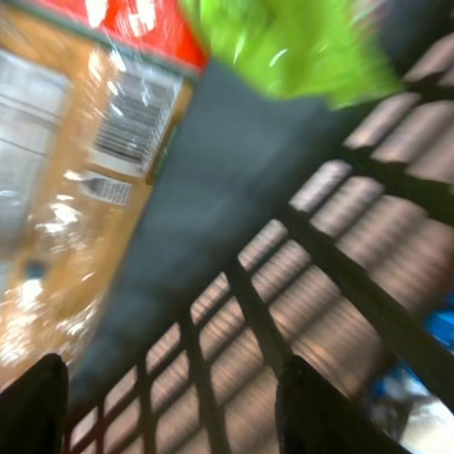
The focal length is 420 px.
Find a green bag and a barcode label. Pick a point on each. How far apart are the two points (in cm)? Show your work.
Green bag: pixel (295, 43), depth ≈ 13.8 cm
Barcode label: pixel (105, 189), depth ≈ 18.2 cm
Gap across the image ≈ 8.3 cm
Depth gap = 18.2 - 13.8 = 4.4 cm
Straight-line distance = √(gap across the image² + depth gap²) = √(8.3² + 4.4²) = 9.4 cm
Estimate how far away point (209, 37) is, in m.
0.155
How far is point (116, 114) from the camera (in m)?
0.171
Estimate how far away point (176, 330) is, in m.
0.235
